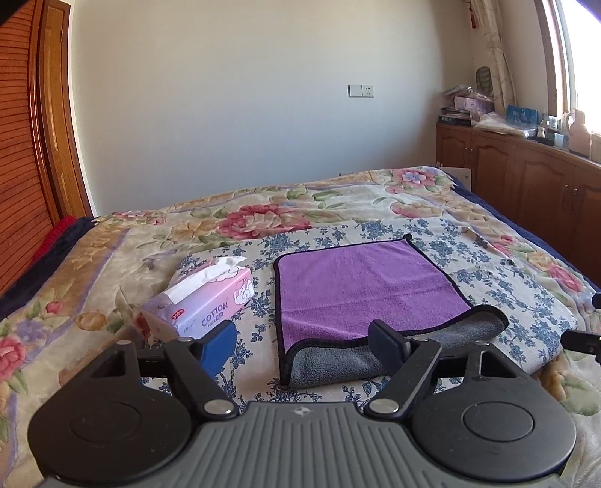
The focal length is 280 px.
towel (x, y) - column 357, row 285
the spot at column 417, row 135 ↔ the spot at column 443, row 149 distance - 204mm
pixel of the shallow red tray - Not visible
